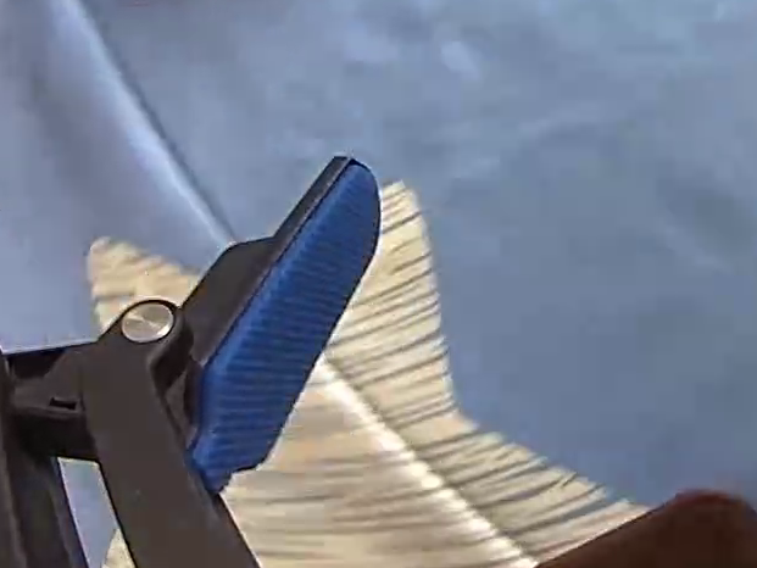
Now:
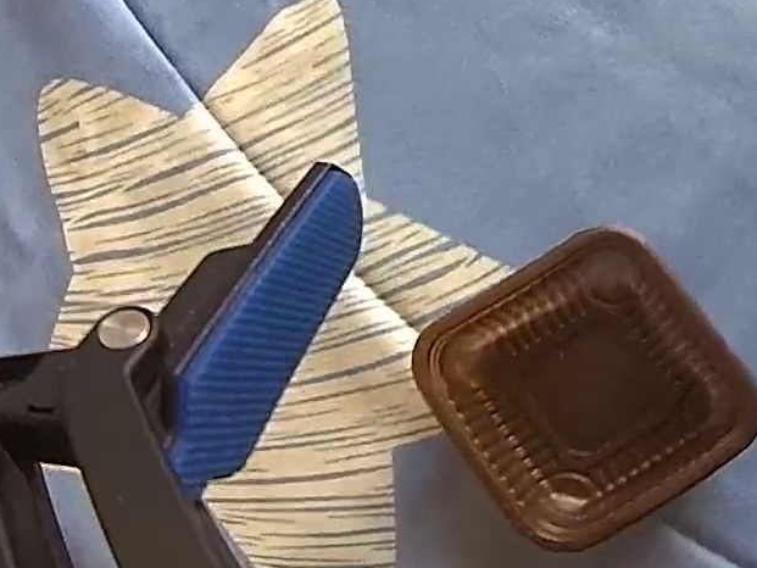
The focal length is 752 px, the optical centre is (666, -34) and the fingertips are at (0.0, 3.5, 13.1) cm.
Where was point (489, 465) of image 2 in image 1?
out of view
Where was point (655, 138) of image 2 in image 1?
[756, 373]
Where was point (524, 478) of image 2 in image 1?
out of view
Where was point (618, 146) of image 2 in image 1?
[718, 381]
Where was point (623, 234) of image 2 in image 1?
[721, 494]
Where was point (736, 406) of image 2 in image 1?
out of view
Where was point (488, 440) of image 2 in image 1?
out of view
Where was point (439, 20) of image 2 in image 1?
[528, 231]
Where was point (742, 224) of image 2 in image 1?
out of view
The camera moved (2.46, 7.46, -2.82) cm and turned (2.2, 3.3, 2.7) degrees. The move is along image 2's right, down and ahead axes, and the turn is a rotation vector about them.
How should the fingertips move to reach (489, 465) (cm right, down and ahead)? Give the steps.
Match in image 1: out of view, so can't triangulate
Estimated depth ≈ 15.1 cm
Right of the camera ≈ -4.3 cm
Down from the camera ≈ 12.2 cm
From the fingertips = (right, down, depth) - fingertips = (-4.3, 12.2, 15.1) - (0.0, 3.5, 13.1) = (-4.3, 8.7, 2.0) cm
Between the fingers? no
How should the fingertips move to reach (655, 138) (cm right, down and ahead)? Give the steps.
Match in image 1: (756, 373)
Lens distortion: too large to triangulate
Estimated depth ≈ 22.4 cm
Right of the camera = (x - centre x) × depth / focal length = (655 - 666) × 22.4 / 752 = -0.3 cm
Down from the camera = (y - centre y) × depth / focal length = (138 - (-34)) × 22.4 / 752 = 5.1 cm
From the fingertips = (right, down, depth) - fingertips = (-0.3, 5.1, 22.4) - (0.0, 3.5, 13.1) = (-0.3, 1.6, 9.3) cm
Between the fingers? no
